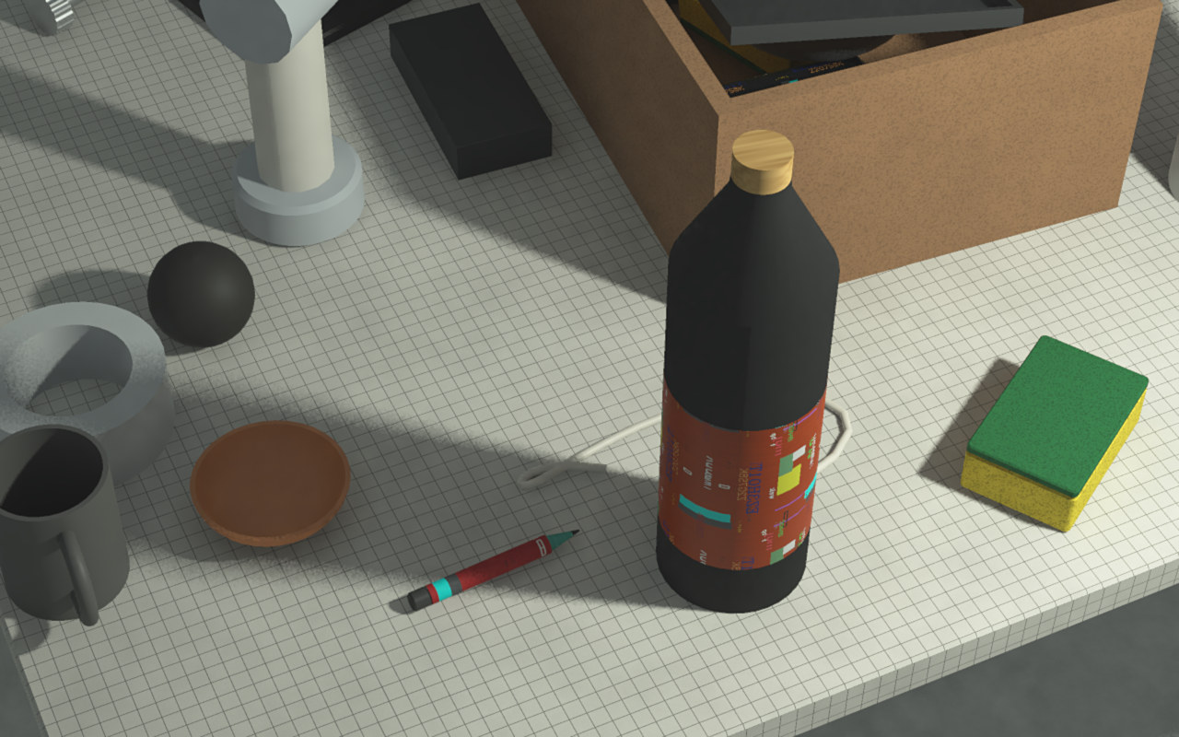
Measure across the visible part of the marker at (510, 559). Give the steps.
Actual size ≈ 11.1 cm
Endpoints: (409, 603), (579, 530)
Size in the image = √((579 - 409)² + (603 - 530)²) = 185 px
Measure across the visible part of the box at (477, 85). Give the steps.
Actual size ≈ 7.4 cm
Endpoints: (423, 115), (516, 65)
Size in the image = √((516 - 423)² + (115 - 65)²) = 106 px
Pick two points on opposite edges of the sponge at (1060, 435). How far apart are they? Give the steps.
Actual size ≈ 7.6 cm
Endpoints: (999, 397), (1109, 465)
Size in the image = √((1109 - 999)² + (465 - 397)²) = 129 px
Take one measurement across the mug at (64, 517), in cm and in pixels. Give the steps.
Actual size ≈ 11.1 cm
Endpoints: (64, 426), (64, 620)
Size in the image = 620 - 426 = 194 px
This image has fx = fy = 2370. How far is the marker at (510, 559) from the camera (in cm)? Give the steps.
Depth = focal length × actual size / size in the image = 2370 × 11.1 / 185 = 142.2 cm
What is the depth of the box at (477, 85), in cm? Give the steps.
Depth = focal length × actual size / size in the image = 2370 × 7.4 / 106 = 165.5 cm
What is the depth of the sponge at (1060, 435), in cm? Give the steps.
Depth = focal length × actual size / size in the image = 2370 × 7.6 / 129 = 139.6 cm
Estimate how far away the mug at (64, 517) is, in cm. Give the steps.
Depth = focal length × actual size / size in the image = 2370 × 11.1 / 194 = 135.6 cm
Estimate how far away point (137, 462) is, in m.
1.415
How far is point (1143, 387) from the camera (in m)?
1.426
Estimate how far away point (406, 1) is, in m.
1.735
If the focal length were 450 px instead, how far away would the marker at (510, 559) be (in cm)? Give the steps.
Depth = focal length × actual size / size in the image = 450 × 11.1 / 185 = 27.0 cm
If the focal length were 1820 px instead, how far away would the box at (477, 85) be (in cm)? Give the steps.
Depth = focal length × actual size / size in the image = 1820 × 7.4 / 106 = 127.1 cm
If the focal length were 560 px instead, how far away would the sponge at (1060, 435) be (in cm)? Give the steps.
Depth = focal length × actual size / size in the image = 560 × 7.6 / 129 = 33.0 cm
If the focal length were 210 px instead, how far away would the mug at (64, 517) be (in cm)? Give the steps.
Depth = focal length × actual size / size in the image = 210 × 11.1 / 194 = 12.0 cm
